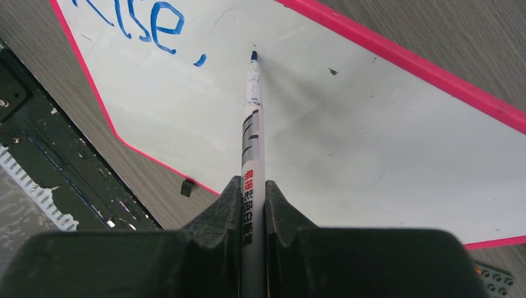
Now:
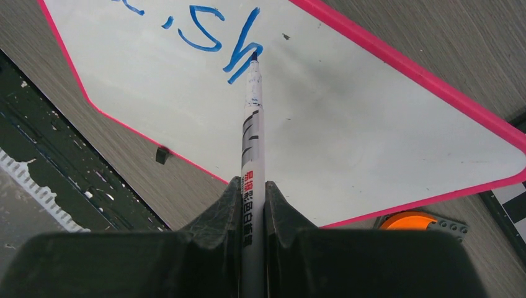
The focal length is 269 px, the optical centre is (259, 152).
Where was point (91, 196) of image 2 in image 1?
[113, 225]
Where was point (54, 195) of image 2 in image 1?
[76, 223]
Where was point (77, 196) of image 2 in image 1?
[99, 225]
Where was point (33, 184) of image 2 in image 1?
[56, 210]
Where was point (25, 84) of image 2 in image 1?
[55, 111]
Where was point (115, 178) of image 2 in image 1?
[139, 208]
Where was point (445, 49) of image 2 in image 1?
[493, 90]
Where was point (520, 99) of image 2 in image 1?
out of view
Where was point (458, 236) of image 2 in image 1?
[502, 288]
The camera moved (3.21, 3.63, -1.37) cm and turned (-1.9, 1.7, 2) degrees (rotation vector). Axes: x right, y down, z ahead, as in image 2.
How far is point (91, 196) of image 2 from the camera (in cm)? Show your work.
Match in image 1: (113, 225)
Lens distortion: small
Corrected for the turn = (113, 225) rotated by (1.9, -1.7, -2) degrees = (106, 222)
Parallax in y = 222 - 196 = 26 px
Pixels from centre = 222 - 152 = 70 px
Depth = (focal length · move down - pixels from centre · move ahead) / parallax = (269 · 3.63 - 70 · (-1.37)) / 26 = (976.47 - (-95.9)) / 26 = 1072.37 / 26 = 41.2 cm
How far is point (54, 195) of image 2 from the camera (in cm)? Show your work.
Match in image 1: (76, 223)
Lens distortion: small
Corrected for the turn = (76, 223) rotated by (1.9, -1.7, -2) degrees = (68, 221)
Parallax in y = 221 - 195 = 26 px
Pixels from centre = 221 - 152 = 69 px
Depth = (focal length · move down - pixels from centre · move ahead) / parallax = (269 · 3.63 - 69 · (-1.37)) / 26 = (976.47 - (-94.53)) / 26 = 1071 / 26 = 41.2 cm
